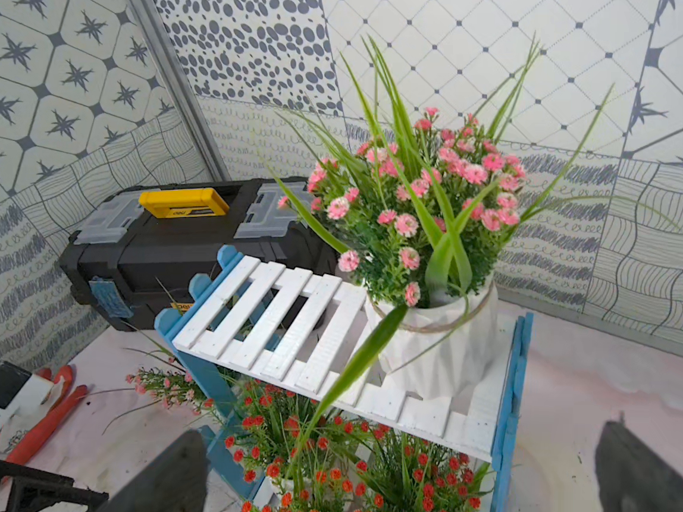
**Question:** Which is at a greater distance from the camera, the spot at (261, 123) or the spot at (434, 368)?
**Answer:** spot at (261, 123)

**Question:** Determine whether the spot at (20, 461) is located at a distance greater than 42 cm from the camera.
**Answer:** yep

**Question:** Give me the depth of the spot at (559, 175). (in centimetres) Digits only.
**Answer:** 48.2

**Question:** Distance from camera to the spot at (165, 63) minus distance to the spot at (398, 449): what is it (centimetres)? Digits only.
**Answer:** 42.2

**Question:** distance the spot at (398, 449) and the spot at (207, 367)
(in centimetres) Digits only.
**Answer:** 19.9

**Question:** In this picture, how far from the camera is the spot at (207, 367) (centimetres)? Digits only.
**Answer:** 42.2

